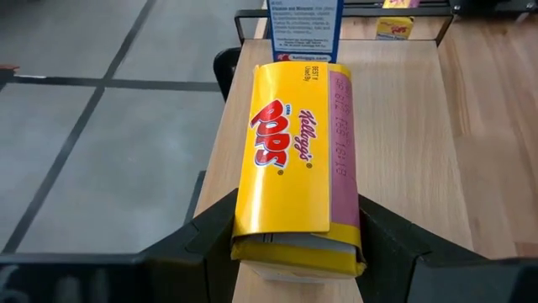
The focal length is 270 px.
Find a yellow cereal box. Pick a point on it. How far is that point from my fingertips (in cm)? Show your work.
Where the fingertips would meet: pixel (296, 201), depth ≈ 11.0 cm
Yellow cereal box: pixel (296, 160), depth ≈ 8.2 cm
Ahead = object depth − fingertip depth = 8.2 − 11.0 = -2.8 cm
Right of the fingertips ≈ -0.2 cm
Down from the fingertips ≈ -1.7 cm
Distance = √(ahead² + right² + down²) = √((-2.8)² + (-0.2)² + (-1.7)²) = 3.3 cm
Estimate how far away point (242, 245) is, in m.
0.077
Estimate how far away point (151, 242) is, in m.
1.235
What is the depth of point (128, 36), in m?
1.971
